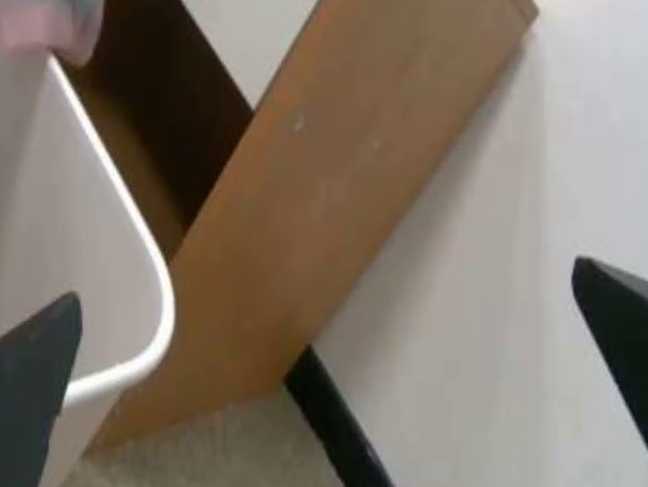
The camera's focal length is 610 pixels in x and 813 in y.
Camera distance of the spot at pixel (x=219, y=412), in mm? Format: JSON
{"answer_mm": 684}
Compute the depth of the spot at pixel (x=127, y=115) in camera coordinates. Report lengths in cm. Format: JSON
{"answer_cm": 75.9}
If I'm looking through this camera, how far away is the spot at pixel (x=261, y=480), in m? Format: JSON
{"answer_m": 0.667}
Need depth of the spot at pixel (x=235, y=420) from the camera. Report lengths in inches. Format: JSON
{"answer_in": 27.3}
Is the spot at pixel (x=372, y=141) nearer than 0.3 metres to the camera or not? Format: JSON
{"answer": false}
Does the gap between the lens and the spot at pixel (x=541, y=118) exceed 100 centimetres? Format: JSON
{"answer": false}
